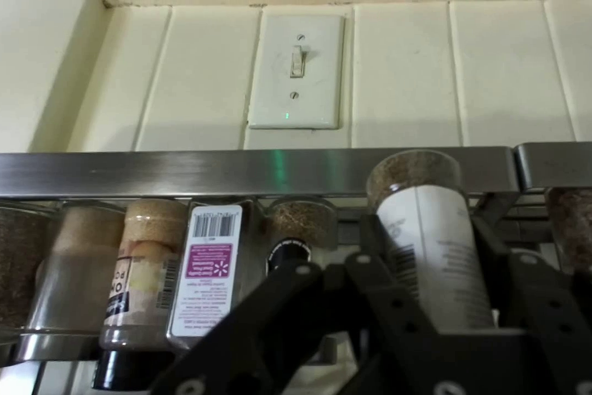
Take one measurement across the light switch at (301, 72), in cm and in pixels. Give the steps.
Physical size ~ 7.2 cm
Edges: (254, 70), (340, 74)
Size in pixels = sqrt((340 - 254)**2 + (74 - 70)**2) = 86 px
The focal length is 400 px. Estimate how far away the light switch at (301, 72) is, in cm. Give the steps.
Depth = focal length * physical size / size in pixels = 400 * 7.2 / 86 = 33.5 cm
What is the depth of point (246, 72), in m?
0.33
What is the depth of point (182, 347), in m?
0.20
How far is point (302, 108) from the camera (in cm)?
31.2
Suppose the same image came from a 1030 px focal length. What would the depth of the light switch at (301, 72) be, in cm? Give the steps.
Depth = focal length * physical size / size in pixels = 1030 * 7.2 / 86 = 86.2 cm
